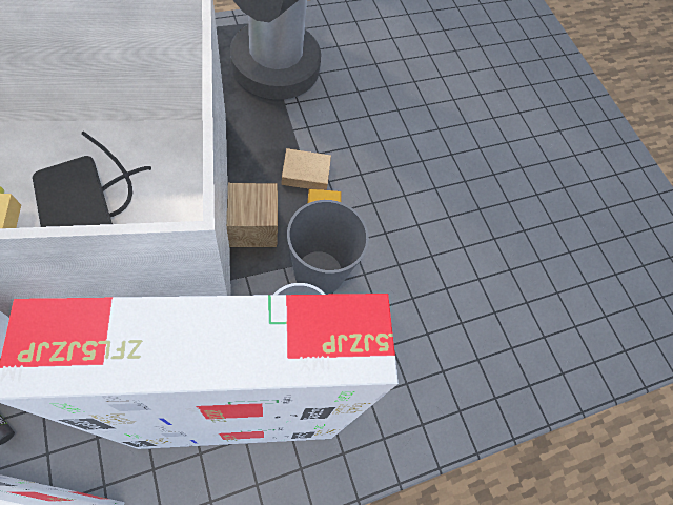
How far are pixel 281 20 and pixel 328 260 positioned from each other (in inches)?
12.44

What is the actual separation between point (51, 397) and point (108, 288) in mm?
249

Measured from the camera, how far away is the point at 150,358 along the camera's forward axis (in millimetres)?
262

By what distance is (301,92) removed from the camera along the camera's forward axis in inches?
29.41

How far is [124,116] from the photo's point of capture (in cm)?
68.7

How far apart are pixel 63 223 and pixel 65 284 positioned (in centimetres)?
14.9

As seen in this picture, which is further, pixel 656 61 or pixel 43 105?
pixel 656 61

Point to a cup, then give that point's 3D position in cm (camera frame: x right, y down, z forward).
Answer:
[326,243], at (-1.2, -1.1, 62.8)

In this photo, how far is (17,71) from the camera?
598 mm

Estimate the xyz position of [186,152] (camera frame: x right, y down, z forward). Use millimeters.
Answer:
(-204, -136, 685)

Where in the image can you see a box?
(306, 169)

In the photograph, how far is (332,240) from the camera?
2.030 feet

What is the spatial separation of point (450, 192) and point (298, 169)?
21.9 centimetres

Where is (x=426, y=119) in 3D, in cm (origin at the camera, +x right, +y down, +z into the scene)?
(13.7, -20.3, 76.8)

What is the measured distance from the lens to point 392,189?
70.5cm

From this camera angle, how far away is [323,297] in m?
0.289

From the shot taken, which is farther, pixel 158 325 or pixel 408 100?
pixel 408 100

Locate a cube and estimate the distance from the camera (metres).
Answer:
[251, 215], 0.593 metres

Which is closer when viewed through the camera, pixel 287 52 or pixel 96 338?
pixel 96 338

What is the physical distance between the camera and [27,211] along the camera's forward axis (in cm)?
61.9
